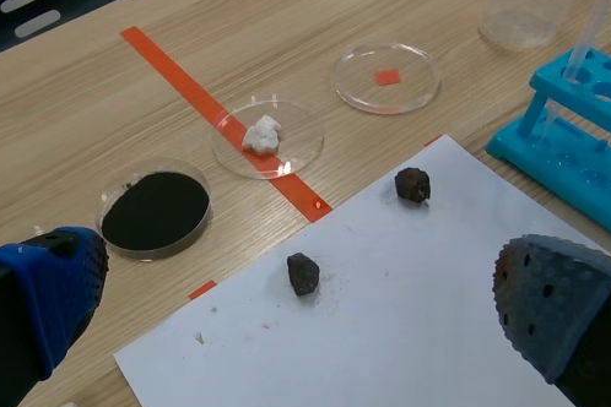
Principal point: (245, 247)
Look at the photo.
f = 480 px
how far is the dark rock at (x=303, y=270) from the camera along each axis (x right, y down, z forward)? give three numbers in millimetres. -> (36, 14, 308)
